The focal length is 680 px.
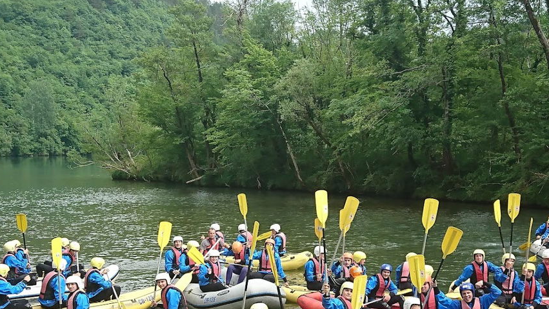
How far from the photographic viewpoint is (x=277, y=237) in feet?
64.4

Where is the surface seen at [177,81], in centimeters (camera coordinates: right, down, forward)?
(-737, -558, 5475)

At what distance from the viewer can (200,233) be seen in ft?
89.4

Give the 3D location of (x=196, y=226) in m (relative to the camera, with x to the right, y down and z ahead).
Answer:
(-3.28, 3.09, 29.43)

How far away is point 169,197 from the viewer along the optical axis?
43.5 meters

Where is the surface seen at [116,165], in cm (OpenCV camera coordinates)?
(-1357, 104, 6133)

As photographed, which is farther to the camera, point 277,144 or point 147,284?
point 277,144

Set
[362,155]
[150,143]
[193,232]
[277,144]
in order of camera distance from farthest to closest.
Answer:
1. [150,143]
2. [277,144]
3. [362,155]
4. [193,232]

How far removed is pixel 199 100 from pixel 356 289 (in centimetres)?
4433

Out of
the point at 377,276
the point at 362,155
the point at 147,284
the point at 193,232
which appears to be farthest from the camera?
the point at 362,155

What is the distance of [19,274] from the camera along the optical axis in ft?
54.0

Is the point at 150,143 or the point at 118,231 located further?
the point at 150,143

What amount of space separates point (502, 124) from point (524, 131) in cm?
164

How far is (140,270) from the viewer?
65.8 ft

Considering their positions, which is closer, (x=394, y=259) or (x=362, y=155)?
(x=394, y=259)

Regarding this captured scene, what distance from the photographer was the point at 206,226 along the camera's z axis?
29.5 meters

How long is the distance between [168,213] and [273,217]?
6007 mm

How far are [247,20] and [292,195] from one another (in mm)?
17337

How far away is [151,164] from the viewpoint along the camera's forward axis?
58.2 m

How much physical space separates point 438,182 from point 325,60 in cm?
1229

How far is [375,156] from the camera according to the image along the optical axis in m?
40.6

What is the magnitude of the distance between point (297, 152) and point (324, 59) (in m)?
6.44

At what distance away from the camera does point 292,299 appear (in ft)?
51.5
